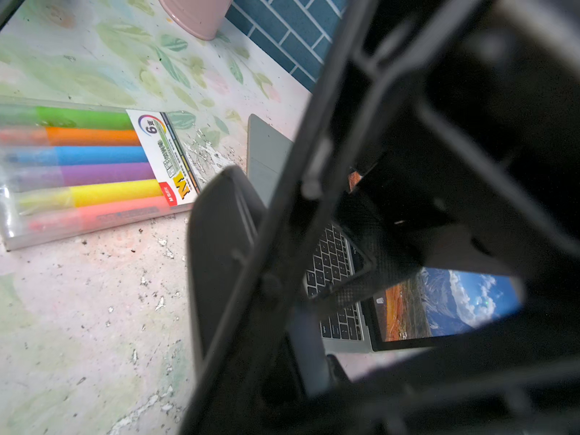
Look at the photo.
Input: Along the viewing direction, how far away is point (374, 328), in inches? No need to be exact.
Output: approx. 14 in
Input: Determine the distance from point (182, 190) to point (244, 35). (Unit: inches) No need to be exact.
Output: approx. 16 in
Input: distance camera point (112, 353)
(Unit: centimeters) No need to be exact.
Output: approx. 16 cm
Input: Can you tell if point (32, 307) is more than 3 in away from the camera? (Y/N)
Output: Y
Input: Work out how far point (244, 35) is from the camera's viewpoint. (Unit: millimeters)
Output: approx. 495 mm
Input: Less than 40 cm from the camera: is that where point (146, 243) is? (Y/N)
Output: Y
